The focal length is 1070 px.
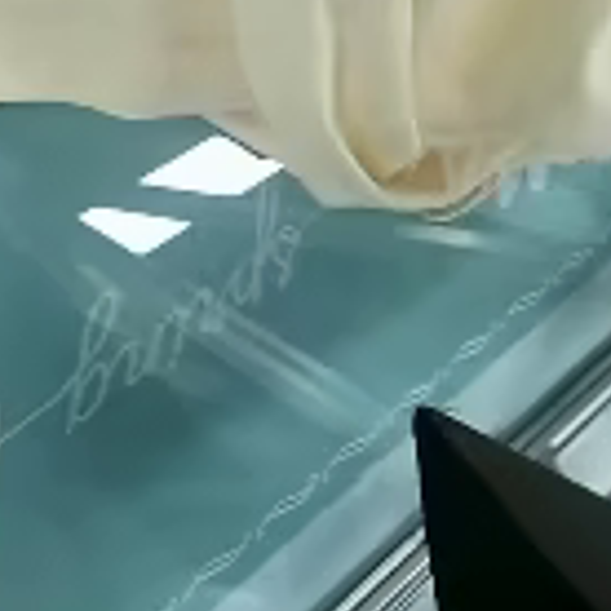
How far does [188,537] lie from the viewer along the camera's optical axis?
14.61 inches

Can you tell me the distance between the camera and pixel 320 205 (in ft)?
1.177

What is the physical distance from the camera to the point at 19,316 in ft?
0.949

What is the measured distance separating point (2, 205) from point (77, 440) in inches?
3.24

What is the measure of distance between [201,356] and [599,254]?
0.237m

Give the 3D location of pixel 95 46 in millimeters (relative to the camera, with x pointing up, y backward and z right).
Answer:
(68, -275, -55)

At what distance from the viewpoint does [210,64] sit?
0.303m

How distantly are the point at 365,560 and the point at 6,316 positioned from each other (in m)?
0.226

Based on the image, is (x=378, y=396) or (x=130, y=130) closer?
(x=130, y=130)

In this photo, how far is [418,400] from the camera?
0.440 metres

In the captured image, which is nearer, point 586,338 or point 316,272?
point 316,272

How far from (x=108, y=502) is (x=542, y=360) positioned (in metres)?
0.238

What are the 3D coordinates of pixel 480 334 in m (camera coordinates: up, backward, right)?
(-0.012, -0.455, 0.073)

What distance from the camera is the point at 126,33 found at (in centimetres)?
27.9

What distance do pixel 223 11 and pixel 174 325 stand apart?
97 mm

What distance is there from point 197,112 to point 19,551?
0.143 meters

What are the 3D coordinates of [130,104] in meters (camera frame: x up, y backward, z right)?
(0.056, -0.289, -0.048)

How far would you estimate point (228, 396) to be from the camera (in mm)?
360

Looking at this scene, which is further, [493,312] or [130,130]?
[493,312]

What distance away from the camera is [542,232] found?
462 millimetres

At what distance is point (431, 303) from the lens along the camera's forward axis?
0.423 m
